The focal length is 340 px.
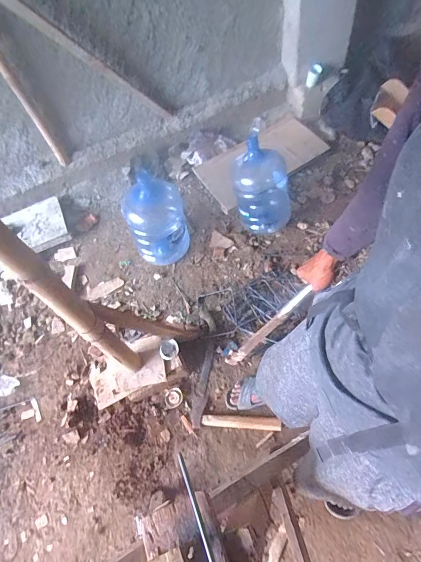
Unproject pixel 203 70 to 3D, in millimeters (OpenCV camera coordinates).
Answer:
(-43, -1273, 2069)

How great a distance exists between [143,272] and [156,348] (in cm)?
52.7

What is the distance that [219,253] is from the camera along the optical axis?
1.87 metres

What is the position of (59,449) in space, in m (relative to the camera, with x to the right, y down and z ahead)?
(-0.614, 0.683, 1.390)

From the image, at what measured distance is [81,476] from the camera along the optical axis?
51.82 inches

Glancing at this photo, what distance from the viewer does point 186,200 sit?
2.13m

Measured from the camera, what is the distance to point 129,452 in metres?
1.34

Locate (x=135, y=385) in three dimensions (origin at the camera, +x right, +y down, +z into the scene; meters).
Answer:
(-0.303, 0.424, 1.384)

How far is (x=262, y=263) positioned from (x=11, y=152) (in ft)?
5.38

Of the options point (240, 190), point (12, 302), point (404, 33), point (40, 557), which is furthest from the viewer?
point (404, 33)

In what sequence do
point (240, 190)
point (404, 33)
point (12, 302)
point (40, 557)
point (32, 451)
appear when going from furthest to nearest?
1. point (404, 33)
2. point (12, 302)
3. point (240, 190)
4. point (32, 451)
5. point (40, 557)

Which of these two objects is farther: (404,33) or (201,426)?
(404,33)

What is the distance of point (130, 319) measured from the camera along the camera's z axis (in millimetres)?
1664

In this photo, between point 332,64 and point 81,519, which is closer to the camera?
point 81,519

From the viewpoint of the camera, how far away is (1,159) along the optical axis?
206.8 cm

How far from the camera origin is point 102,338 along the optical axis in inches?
43.23

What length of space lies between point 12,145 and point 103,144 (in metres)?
0.52

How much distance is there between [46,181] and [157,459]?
182.2 centimetres

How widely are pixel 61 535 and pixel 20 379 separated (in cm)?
69.1

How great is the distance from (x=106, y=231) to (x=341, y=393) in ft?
6.32

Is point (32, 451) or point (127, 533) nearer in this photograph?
point (127, 533)

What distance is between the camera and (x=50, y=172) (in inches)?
86.24

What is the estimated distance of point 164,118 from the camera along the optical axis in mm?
2142
